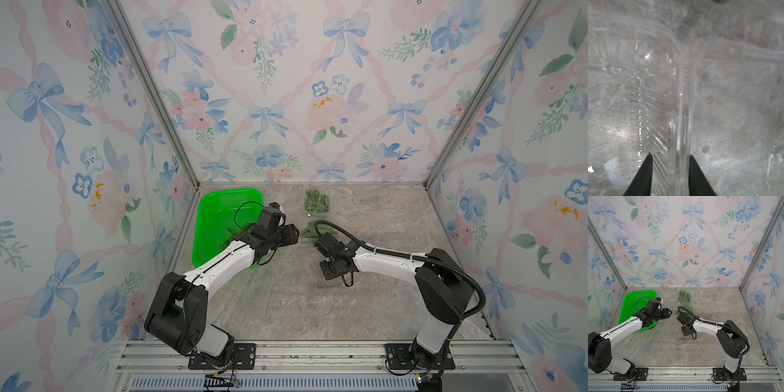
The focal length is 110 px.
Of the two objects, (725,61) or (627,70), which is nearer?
(627,70)

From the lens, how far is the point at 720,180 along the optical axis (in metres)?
0.140

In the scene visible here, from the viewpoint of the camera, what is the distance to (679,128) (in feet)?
0.386

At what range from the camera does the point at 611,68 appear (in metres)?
0.096

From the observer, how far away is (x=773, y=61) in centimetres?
13.1

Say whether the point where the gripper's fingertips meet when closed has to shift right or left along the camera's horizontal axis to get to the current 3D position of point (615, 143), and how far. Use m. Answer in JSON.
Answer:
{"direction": "left", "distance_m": 0.062}

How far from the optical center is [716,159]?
0.441ft

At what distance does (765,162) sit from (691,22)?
0.573 feet

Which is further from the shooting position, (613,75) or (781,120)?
(781,120)

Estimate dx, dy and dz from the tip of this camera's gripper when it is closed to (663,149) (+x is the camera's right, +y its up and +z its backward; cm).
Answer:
(-1.3, -0.2, -2.3)

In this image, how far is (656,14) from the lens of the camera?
0.099 meters

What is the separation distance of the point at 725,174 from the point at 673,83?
12.0 centimetres

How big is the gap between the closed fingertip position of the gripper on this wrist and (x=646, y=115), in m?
0.047

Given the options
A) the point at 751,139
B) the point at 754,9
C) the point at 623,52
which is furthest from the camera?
the point at 751,139

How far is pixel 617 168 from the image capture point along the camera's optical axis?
0.109 metres

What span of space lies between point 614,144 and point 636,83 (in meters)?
0.064

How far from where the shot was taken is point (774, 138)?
0.147 m

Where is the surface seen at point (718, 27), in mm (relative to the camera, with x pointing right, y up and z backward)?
(31, 64, -113)

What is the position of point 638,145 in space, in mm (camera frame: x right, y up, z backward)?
(-51, -47, -111)

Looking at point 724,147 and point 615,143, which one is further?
point 724,147

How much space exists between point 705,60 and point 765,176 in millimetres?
156

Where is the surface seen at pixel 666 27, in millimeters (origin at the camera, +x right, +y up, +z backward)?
(-19, 62, -102)

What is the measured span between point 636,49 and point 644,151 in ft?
0.317

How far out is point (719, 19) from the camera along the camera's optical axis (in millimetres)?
112

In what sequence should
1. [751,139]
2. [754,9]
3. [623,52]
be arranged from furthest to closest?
1. [751,139]
2. [754,9]
3. [623,52]

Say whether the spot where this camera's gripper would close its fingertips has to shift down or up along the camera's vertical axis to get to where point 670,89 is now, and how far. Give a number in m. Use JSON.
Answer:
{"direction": "up", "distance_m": 0.059}

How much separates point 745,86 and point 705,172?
10.2 centimetres
